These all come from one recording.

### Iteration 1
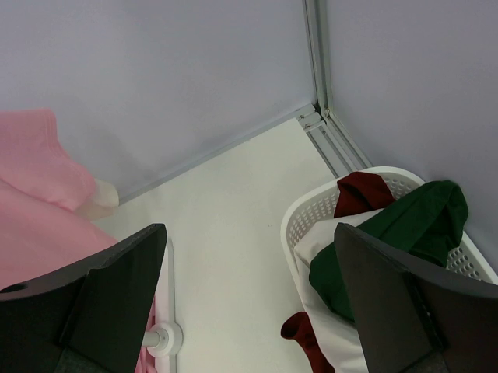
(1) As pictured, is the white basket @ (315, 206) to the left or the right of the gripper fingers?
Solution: right
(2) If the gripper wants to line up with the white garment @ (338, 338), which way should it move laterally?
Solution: right
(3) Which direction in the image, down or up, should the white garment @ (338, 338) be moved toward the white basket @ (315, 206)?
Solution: up

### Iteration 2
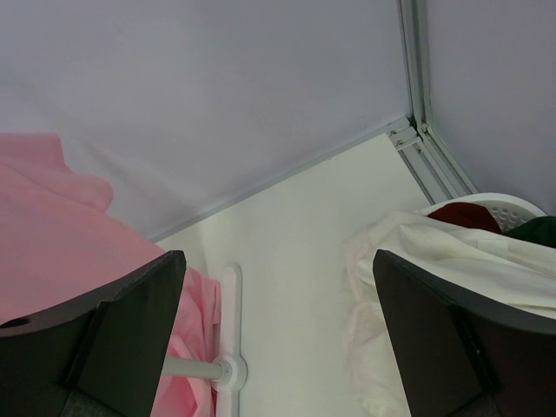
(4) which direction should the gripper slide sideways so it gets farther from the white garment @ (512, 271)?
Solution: left
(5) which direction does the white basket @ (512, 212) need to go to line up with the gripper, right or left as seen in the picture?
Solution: left

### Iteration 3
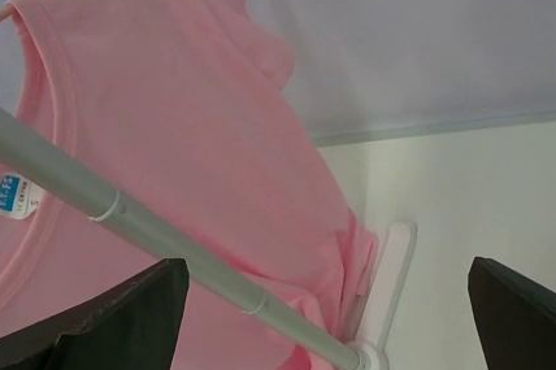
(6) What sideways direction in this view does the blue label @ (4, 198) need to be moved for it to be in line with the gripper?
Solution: right
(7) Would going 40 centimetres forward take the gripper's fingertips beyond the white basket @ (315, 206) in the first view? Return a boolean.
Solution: true
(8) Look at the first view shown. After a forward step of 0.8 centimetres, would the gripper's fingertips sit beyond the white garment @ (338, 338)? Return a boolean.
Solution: false
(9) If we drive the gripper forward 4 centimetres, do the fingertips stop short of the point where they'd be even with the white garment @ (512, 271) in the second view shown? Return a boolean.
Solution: true
